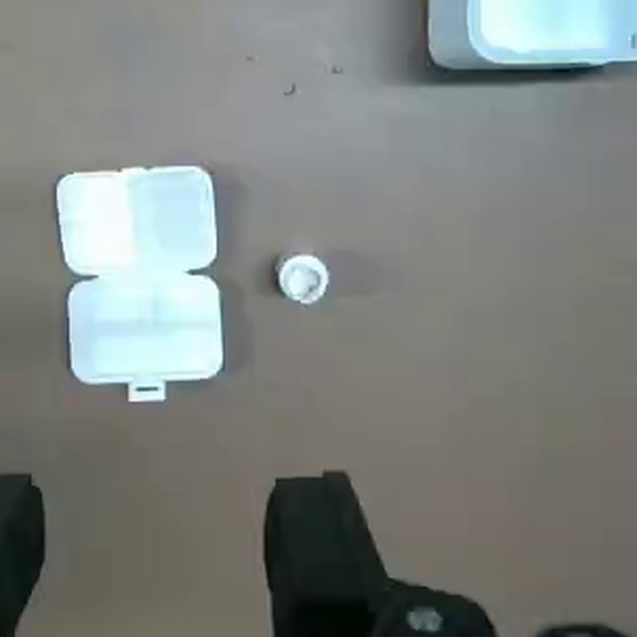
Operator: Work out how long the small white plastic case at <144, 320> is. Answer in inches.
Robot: 6 in.
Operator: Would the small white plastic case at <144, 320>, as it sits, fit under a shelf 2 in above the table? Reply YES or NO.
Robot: YES.
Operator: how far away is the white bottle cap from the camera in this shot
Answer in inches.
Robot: 23 in.
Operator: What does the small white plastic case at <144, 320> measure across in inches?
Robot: 4 in.
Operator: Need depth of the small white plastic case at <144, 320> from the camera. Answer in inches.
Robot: 23 in.
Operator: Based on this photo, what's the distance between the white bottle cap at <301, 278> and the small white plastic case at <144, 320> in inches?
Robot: 5 in.
